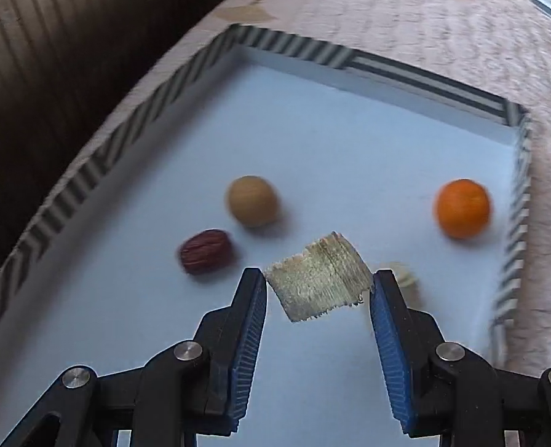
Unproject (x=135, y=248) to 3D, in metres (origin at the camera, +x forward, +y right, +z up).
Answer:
(0.201, -0.078, -0.015)

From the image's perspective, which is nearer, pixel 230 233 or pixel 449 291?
pixel 449 291

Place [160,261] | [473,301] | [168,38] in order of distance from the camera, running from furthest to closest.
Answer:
[168,38] > [160,261] > [473,301]

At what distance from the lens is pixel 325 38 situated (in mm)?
305

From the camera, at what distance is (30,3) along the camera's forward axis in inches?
9.78

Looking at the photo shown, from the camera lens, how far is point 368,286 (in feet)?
0.360

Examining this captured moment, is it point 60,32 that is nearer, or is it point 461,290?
point 461,290

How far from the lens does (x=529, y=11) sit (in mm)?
350

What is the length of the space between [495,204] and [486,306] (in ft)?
0.226

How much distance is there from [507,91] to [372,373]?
252mm

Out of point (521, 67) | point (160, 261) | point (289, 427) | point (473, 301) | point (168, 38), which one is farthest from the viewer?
point (168, 38)

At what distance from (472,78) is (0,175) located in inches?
16.94

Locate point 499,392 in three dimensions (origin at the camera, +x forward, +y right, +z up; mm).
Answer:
(62, 44, -36)

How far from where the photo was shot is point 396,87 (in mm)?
237

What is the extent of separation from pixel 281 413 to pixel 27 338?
0.144 m

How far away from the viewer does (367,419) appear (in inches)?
5.87

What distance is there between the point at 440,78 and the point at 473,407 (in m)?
0.214

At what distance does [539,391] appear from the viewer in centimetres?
6.2

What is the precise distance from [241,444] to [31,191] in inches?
12.69

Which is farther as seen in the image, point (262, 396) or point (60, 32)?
point (60, 32)

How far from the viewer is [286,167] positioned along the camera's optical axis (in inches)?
8.87

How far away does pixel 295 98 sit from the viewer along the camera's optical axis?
258mm

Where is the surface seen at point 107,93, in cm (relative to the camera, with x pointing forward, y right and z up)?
(40.2, -20.3, 14.9)
